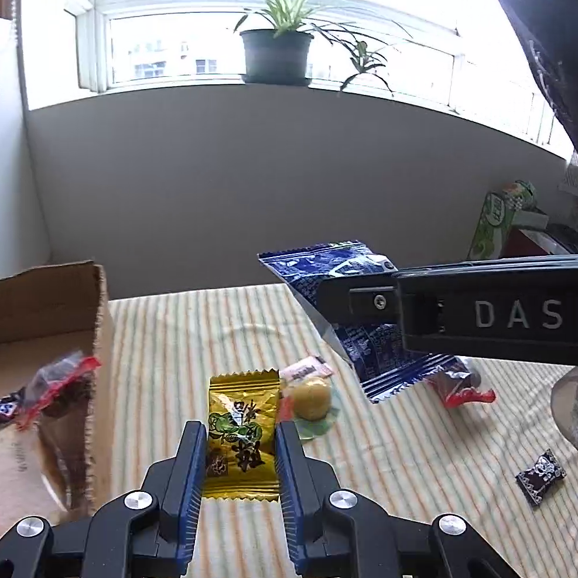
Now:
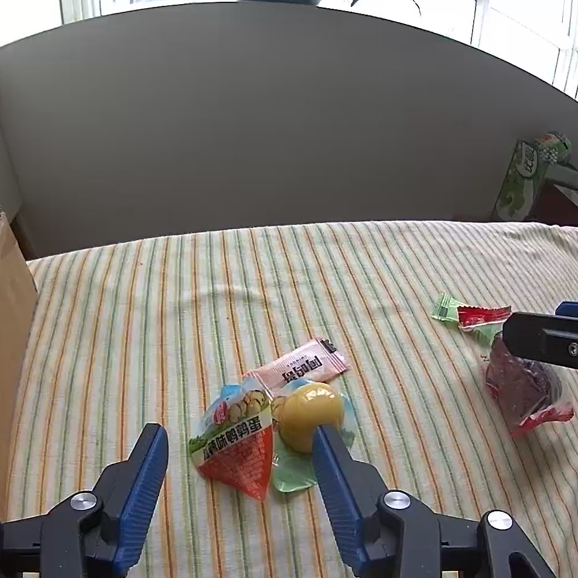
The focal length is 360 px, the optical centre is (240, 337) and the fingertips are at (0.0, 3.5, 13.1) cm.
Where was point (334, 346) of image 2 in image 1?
[324, 360]
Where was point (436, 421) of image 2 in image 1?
[391, 401]
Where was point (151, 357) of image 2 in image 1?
[207, 369]
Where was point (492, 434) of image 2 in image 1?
[431, 409]
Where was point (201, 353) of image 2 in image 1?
[240, 366]
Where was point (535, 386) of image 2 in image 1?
[457, 374]
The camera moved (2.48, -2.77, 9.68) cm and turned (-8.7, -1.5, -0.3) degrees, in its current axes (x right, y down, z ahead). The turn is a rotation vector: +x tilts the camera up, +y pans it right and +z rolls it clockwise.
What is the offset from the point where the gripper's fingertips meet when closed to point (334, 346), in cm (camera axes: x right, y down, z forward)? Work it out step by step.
Same point in image 1: (324, 360)
Lens distortion: small
Corrected for the turn = (324, 360) rotated by (8.7, 1.5, 0.3) degrees = (334, 306)
Shift in y = 306 − 346 = -40 px
Pixels from centre = 306 − 337 = -31 px
Depth = (focal length × move down − pixels from centre × move ahead) ÷ shift = (360 × (-2.77) − (-31) × 9.68) ÷ (-40) = (-997.2 − (-300.08)) ÷ (-40) = -697.12 ÷ (-40) = 17.4 cm
Right of the camera ≈ 4.7 cm
Down from the camera ≈ 0.5 cm
From the fingertips = (right, down, depth) − fingertips = (4.7, 0.5, 17.4) − (0.0, 3.5, 13.1) = (4.7, -3.0, 4.3) cm
Is that point where the fingertips would close? no
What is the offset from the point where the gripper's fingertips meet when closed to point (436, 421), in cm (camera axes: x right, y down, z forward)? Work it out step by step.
Same point in image 1: (391, 401)
Lens distortion: noticeable, but triangulation still works here
Corrected for the turn = (391, 401) rotated by (8.7, 1.5, 0.3) degrees = (400, 347)
Shift in y = 347 − 421 = -74 px
Pixels from centre = 347 − 337 = 10 px
Depth = (focal length × move down − pixels from centre × move ahead) ÷ shift = (360 × (-2.77) − 10 × 9.68) ÷ (-74) = (-997.2 − 96.8) ÷ (-74) = -1094 ÷ (-74) = 14.8 cm
Right of the camera ≈ 9.2 cm
Down from the camera ≈ 3.9 cm
From the fingertips = (right, down, depth) − fingertips = (9.2, 3.9, 14.8) − (0.0, 3.5, 13.1) = (9.2, 0.4, 1.7) cm
Is that point where the fingertips would close? no
